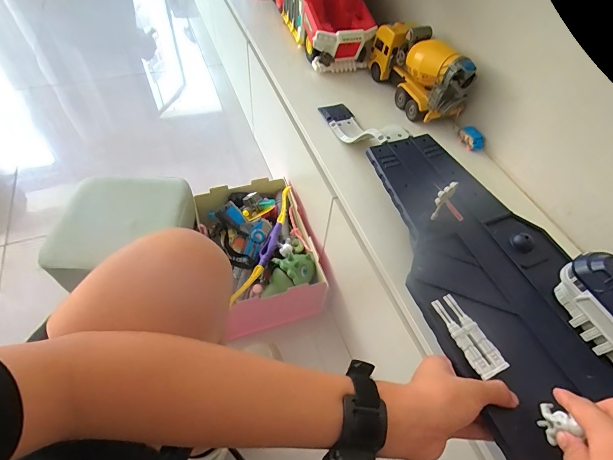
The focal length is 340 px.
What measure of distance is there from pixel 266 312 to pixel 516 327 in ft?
1.619

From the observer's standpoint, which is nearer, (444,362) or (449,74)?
(444,362)

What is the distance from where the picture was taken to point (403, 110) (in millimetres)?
736

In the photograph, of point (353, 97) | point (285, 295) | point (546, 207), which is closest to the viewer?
point (546, 207)

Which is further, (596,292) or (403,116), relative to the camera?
(403,116)

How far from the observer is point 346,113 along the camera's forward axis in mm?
716

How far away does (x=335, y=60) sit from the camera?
77.4cm

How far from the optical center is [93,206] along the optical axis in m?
0.791

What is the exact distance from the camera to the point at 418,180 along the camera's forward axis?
501 mm

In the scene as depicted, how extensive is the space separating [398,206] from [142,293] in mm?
336

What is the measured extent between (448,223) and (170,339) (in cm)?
36.4

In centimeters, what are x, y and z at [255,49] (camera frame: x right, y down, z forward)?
(-12.7, -45.5, 86.0)

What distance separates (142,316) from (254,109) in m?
0.915

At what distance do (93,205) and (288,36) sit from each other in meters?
0.664

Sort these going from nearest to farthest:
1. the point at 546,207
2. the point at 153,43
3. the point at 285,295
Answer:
1. the point at 546,207
2. the point at 285,295
3. the point at 153,43

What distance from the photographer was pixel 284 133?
3.732ft

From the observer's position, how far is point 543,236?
452mm

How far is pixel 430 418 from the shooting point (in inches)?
10.96

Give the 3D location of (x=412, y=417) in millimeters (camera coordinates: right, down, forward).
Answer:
(85, 151, 276)

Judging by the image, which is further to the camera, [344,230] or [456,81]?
[344,230]

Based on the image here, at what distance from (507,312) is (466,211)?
0.144 m

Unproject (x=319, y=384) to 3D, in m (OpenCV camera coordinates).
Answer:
(0.011, 0.120, 0.267)

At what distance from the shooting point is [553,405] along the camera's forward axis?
1.023ft
